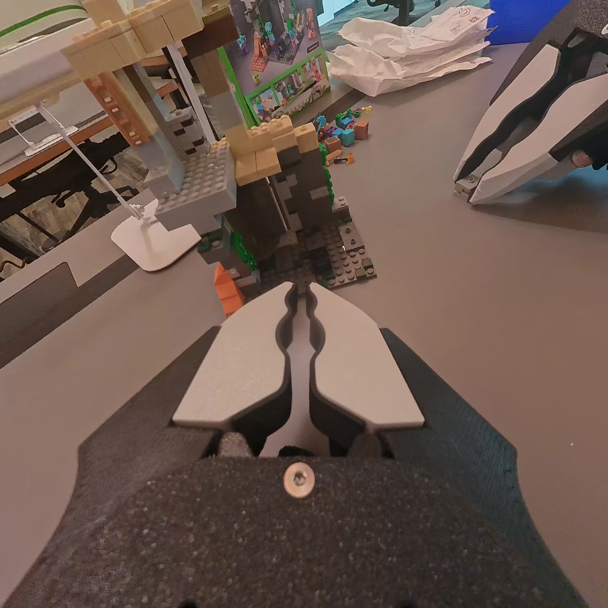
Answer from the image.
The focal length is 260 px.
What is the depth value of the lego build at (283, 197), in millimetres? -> The camera is 226 millimetres from the lego build at (283, 197).
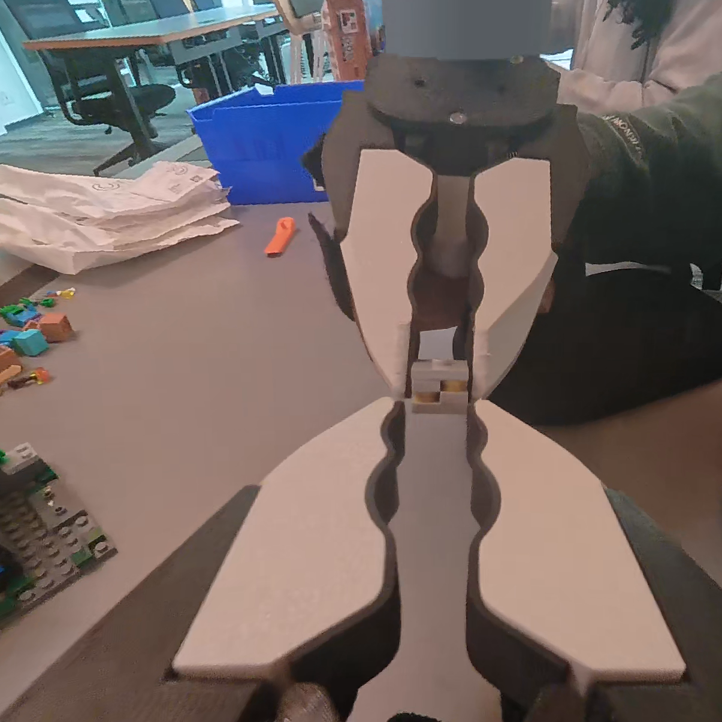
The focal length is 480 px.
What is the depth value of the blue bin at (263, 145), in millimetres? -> The camera is 613 millimetres from the blue bin at (263, 145).
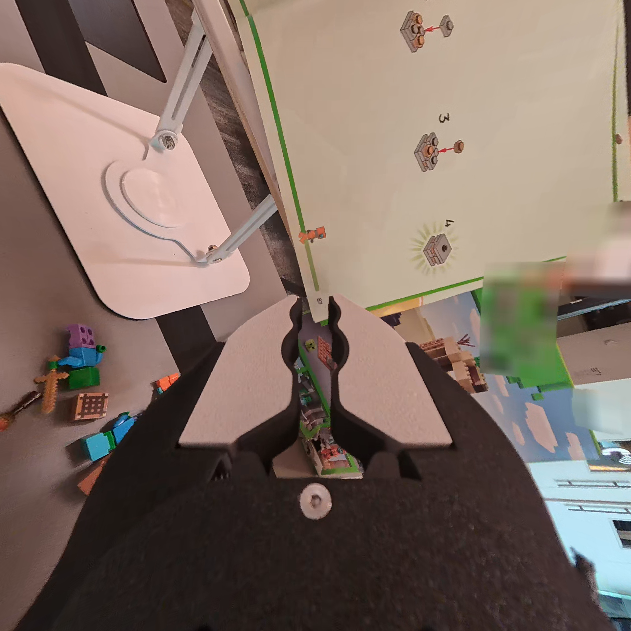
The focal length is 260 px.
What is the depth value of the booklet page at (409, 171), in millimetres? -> The camera is 134 millimetres from the booklet page at (409, 171).
